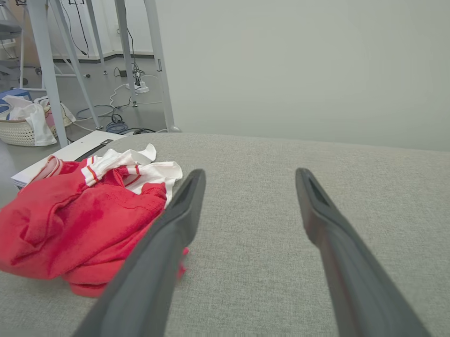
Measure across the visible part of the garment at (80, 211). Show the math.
Real size ≈ 16.3 cm
Endpoints: (32, 277), (124, 152)
Size in the image = √((124 − 32)² + (277 − 152)²) = 155 px
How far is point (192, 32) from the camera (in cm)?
59.0
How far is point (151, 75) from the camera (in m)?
2.18
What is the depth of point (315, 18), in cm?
52.4
